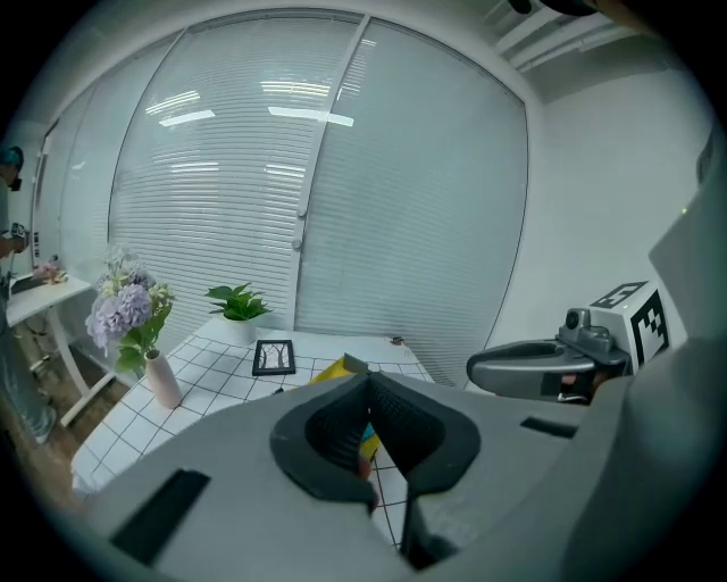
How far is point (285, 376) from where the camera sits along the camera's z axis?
398 millimetres

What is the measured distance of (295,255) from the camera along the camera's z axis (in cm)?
55.7

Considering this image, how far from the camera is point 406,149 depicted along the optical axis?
0.54m

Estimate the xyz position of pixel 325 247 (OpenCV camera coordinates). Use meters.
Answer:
(-0.142, -0.153, 0.593)

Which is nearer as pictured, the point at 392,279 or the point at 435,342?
the point at 392,279

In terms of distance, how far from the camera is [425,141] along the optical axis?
54.3 cm

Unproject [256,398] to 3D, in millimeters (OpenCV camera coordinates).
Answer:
(-243, 242, 307)

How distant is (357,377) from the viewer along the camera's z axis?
0.10m

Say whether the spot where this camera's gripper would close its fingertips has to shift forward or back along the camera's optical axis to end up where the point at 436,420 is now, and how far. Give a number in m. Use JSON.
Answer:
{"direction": "back", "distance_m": 0.058}

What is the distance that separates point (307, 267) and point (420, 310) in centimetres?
51.1

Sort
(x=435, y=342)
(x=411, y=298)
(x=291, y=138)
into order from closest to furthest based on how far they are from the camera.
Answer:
1. (x=291, y=138)
2. (x=411, y=298)
3. (x=435, y=342)

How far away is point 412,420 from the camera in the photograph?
6.4 cm

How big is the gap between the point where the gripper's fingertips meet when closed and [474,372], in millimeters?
85

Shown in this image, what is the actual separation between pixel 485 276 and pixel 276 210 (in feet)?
3.20

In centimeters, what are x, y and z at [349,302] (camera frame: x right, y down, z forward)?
(-6.3, 5.1, 66.7)

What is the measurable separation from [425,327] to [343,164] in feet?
2.50

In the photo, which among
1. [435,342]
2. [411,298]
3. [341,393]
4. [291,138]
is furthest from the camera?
[435,342]

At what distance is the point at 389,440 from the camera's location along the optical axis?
79mm

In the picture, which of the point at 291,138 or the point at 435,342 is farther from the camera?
the point at 435,342

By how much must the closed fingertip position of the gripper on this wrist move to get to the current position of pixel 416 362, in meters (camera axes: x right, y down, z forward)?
(0.175, 0.207, 0.468)

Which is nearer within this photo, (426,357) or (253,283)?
(253,283)

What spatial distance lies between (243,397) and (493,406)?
45.1 centimetres

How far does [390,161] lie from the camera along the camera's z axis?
0.55 metres

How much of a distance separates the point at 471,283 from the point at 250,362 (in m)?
0.95

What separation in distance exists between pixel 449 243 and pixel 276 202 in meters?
0.69

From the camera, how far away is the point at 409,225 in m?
0.63

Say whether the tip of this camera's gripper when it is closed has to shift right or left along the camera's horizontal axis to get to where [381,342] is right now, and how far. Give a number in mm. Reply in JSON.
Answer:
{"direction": "right", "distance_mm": 55}
